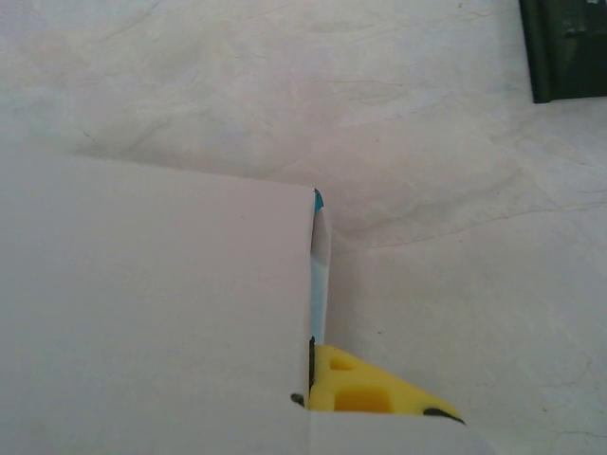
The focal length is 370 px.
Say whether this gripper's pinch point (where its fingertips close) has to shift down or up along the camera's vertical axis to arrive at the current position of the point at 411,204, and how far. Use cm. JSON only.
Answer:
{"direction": "up", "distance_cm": 4.7}

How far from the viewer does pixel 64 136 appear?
0.276 meters

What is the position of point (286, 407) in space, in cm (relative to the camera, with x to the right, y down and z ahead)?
(-0.2, 3.0, 6.3)

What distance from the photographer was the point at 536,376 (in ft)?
0.472

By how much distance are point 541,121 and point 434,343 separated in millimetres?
125

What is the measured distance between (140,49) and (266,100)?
0.135 meters

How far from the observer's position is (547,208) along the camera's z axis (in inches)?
6.64

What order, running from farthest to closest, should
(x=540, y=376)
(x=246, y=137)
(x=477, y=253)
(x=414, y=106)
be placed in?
(x=246, y=137)
(x=414, y=106)
(x=477, y=253)
(x=540, y=376)

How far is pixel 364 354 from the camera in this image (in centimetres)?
16.3

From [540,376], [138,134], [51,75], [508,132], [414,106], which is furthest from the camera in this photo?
[51,75]

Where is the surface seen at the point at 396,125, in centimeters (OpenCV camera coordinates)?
(5.5, -5.8, 20.8)

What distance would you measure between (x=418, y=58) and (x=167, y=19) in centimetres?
21.1

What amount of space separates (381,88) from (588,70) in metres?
0.099

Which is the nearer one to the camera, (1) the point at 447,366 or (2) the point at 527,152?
(1) the point at 447,366

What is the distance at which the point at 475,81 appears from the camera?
0.677ft

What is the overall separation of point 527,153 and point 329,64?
5.07 inches

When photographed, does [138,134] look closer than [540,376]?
No

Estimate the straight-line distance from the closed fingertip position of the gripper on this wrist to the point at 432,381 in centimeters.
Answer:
8.4

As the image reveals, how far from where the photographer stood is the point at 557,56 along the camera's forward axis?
0.575ft

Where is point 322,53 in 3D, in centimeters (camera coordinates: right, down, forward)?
(1.6, -11.6, 24.5)

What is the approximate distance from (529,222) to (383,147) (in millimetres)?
80

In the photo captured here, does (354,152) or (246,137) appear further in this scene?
(246,137)

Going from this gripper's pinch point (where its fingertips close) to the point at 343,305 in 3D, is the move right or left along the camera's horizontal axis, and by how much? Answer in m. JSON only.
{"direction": "right", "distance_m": 0.019}

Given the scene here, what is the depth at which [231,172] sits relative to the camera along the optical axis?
0.729ft

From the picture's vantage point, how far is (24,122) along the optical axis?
29.6 cm

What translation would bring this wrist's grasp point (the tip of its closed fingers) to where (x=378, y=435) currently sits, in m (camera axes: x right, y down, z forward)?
(0.011, -0.003, -0.036)

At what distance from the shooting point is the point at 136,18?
1.044 ft
